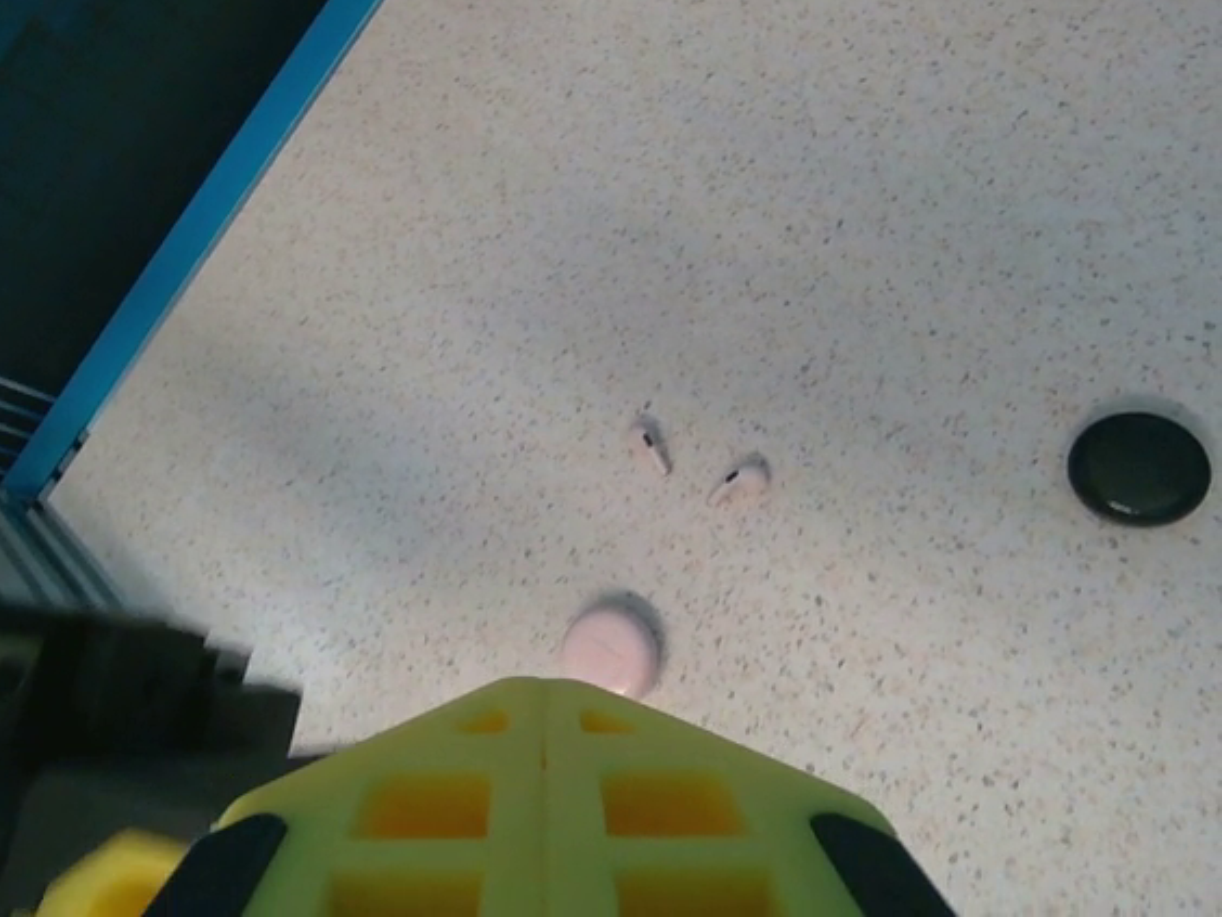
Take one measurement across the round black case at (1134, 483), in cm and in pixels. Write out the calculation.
Actual size: about 4.8 cm
Edges: (1121, 524), (1157, 415)
Size in pixels = sqrt((1157 - 1121)^2 + (524 - 415)^2) = 115 px
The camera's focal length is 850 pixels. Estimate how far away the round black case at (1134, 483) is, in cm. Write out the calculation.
Depth = focal length * actual size / size in pixels = 850 * 4.8 / 115 = 35.5 cm
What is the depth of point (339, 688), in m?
0.495
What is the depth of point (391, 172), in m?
0.618
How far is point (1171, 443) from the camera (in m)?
0.344
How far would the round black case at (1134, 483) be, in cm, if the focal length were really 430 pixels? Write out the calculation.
Depth = focal length * actual size / size in pixels = 430 * 4.8 / 115 = 17.9 cm
